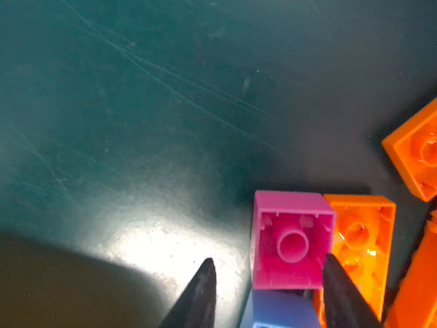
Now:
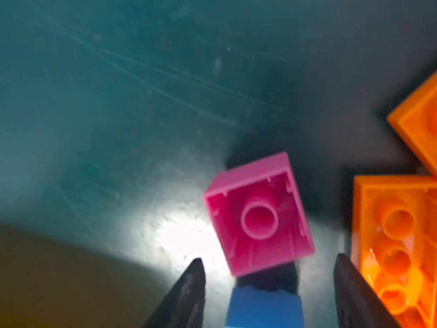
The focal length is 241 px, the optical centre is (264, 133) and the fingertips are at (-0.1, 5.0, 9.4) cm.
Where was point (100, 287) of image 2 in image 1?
[96, 295]
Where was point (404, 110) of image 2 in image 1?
[397, 137]
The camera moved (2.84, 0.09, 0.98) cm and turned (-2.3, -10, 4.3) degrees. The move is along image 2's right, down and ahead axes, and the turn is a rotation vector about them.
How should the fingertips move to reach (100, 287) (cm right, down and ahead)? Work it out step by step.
Match in image 1: (96, 295)
Lens distortion: small
Without the rotation = (96, 295) rotated by (2.3, 10, -4.3) degrees = (166, 277)
Parallax in x = 166 - 100 = 66 px
Pixels from centre = 166 - 264 = -98 px
Depth = (focal length * move right - pixels from centre * move ahead) / parallax = (241 * 2.84 - (-98) * 0.98) / 66 = (684.44 - (-96.04)) / 66 = 780.48 / 66 = 11.8 cm
Right of the camera ~ -8.1 cm
Down from the camera ~ 7.1 cm
From the fingertips = (right, down, depth) - fingertips = (-8.1, 7.1, 11.8) - (-0.1, 5.0, 9.4) = (-8.0, 2.1, 2.4) cm
Is that point where the fingertips would close? no
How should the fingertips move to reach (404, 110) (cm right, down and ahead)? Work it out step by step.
Match in image 1: (397, 137)
Lens distortion: small
Without the rotation = (397, 137) rotated by (2.3, 10, -4.3) degrees = (458, 114)
Parallax in x = 458 - 404 = 54 px
Pixels from centre = 458 - 264 = 194 px
Depth = (focal length * move right - pixels from centre * move ahead) / parallax = (241 * 2.84 - 194 * 0.98) / 54 = (684.44 - 190.12) / 54 = 494.32 / 54 = 9.2 cm
Right of the camera = (x - centre x) * depth / focal length = (404 - 264) * 9.2 / 241 = 5.3 cm
Down from the camera = (y - centre y) * depth / focal length = (110 - 133) * 9.2 / 241 = -0.9 cm
From the fingertips = (right, down, depth) - fingertips = (5.3, -0.9, 9.2) - (-0.1, 5.0, 9.4) = (5.4, -5.9, -0.2) cm
Is that point where the fingertips would close? no
